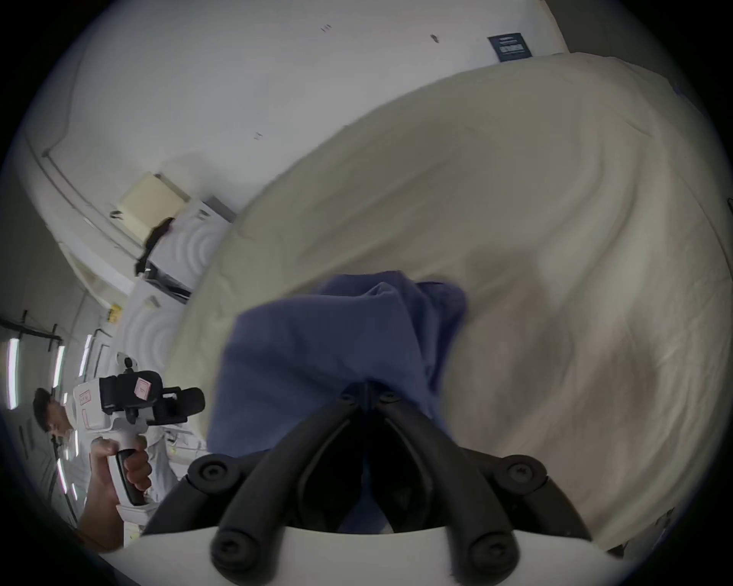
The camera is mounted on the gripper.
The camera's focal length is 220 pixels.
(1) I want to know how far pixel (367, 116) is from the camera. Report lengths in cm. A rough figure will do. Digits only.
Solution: 62
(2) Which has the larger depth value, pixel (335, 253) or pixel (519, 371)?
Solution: pixel (335, 253)
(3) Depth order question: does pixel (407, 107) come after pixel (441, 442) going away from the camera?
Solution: yes
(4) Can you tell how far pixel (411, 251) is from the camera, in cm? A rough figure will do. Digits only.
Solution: 18
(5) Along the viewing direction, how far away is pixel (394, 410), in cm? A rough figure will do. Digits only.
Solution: 8
